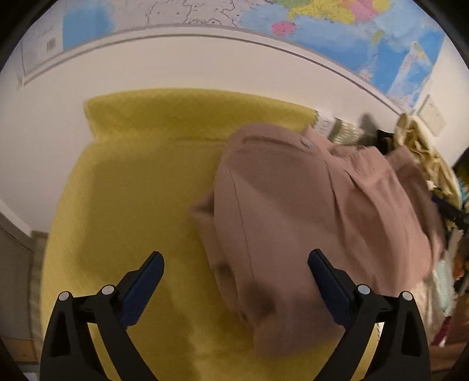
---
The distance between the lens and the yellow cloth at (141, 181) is 20.3 centimeters.
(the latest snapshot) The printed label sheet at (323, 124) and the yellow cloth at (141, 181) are 33.6 centimeters apart.
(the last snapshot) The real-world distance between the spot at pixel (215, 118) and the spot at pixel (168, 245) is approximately 20.8 centimeters.
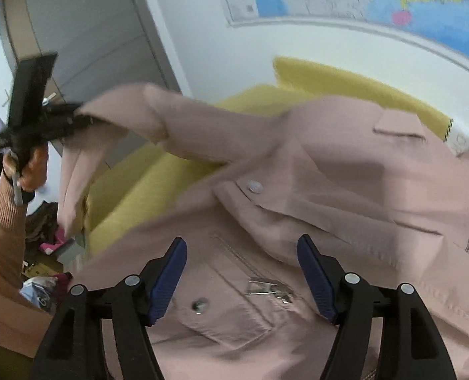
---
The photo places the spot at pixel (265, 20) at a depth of 37.9 centimeters.
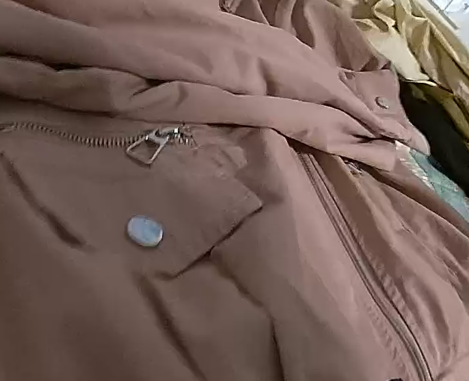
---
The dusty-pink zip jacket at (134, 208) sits 17.0 centimeters from the camera.
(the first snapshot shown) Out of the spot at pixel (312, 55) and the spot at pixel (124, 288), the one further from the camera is the spot at pixel (312, 55).
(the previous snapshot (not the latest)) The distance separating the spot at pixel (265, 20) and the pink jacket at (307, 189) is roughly 47.4 centimeters.
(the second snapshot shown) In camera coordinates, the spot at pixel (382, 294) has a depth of 5.9 centimeters.
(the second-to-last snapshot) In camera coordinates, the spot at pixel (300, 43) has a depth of 35.7 centimeters.
